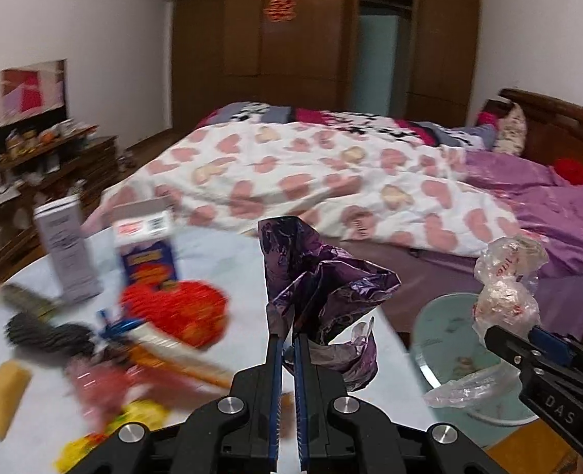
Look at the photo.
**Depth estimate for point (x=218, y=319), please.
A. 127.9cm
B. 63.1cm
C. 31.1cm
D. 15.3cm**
C

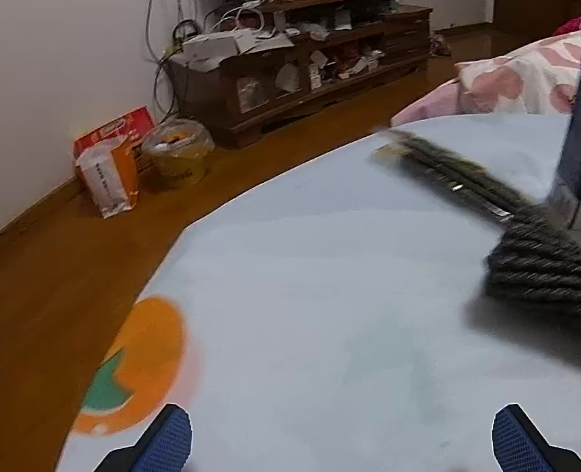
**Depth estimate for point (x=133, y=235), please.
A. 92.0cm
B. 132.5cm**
B

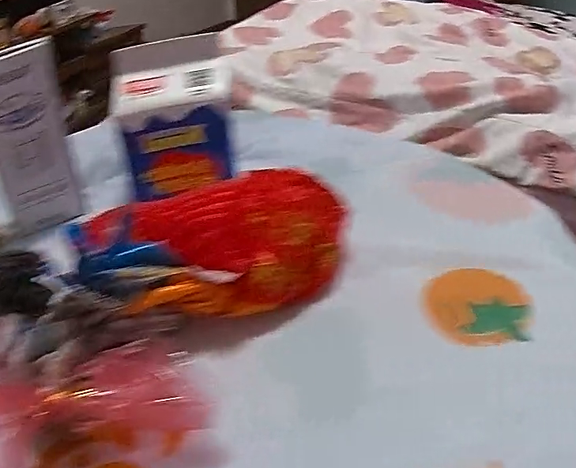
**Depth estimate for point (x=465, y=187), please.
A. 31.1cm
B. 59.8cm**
A

